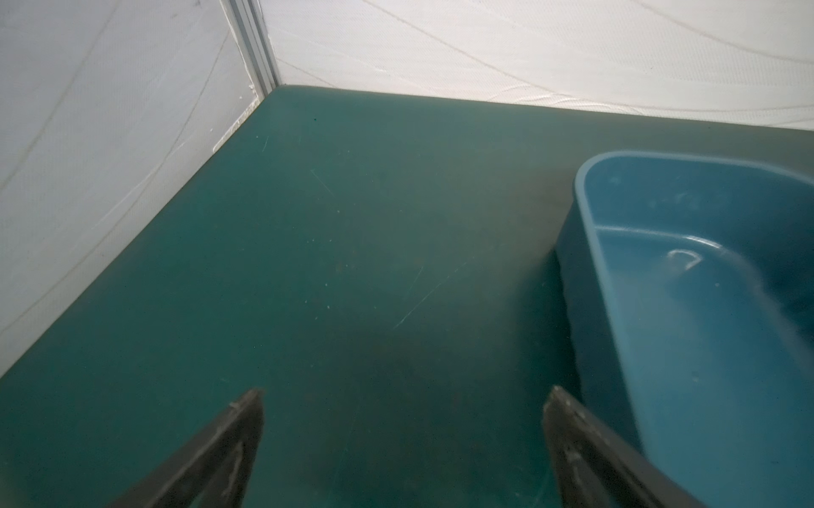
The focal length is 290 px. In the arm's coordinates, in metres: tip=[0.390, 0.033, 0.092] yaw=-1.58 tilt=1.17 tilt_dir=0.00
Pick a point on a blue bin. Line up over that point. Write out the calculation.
Blue bin: pixel (590, 316)
Spot straight below the gripper: (403, 447)
Offset right in the image ~ 0.104 m
Offset up in the image ~ 0.049 m
Image right, in the arm's axes = (cos(yaw), sin(yaw)) = (cos(-1.58), sin(-1.58)) = (-0.009, -1.000)
Image up, in the arm's axes = (-sin(yaw), cos(yaw)) = (1.000, -0.009)
Move = offset right * image right + offset up * image up = 0.104 * (-0.009, -1.000) + 0.049 * (1.000, -0.009) = (0.048, -0.104) m
Goal = tip + move = (0.390, 0.033) + (0.048, -0.104) = (0.438, -0.071) m
Distance to move = sqrt(0.048**2 + (-0.104)**2) = 0.115 m
Lined up already (within 0.02 m)? 0.115 >= 0.02, so no
